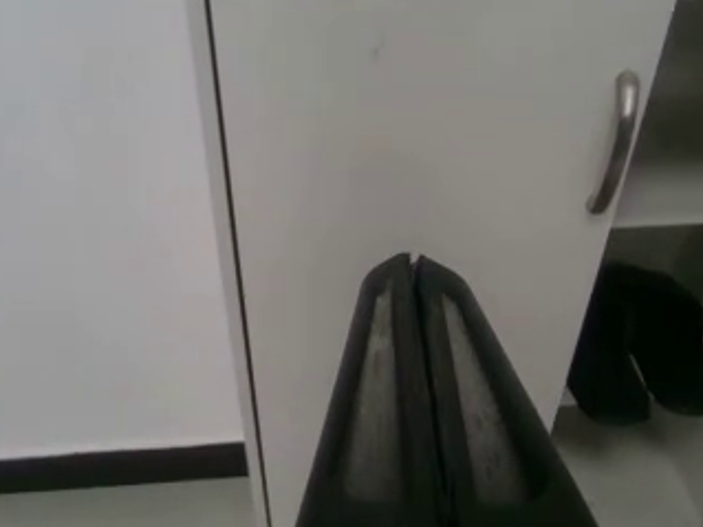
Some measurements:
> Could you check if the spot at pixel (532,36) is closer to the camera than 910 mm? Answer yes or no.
yes
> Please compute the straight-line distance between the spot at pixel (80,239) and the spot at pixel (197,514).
458 mm
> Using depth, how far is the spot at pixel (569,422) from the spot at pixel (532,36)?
695 mm
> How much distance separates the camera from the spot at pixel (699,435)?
878 mm
